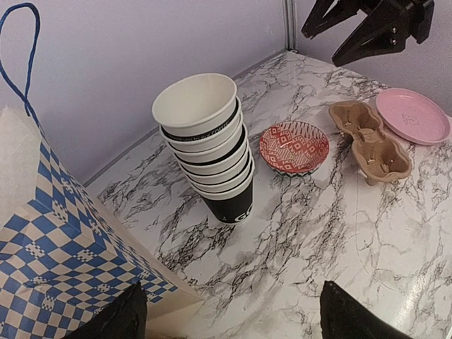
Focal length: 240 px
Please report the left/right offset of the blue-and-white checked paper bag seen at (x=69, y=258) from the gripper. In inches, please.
3.9 inches left
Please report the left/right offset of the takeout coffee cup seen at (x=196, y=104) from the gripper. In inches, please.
1.6 inches left
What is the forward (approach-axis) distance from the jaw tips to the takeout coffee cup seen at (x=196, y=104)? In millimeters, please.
approximately 213 millimeters
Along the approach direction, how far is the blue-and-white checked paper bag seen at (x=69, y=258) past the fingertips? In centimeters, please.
approximately 2.2 centimeters
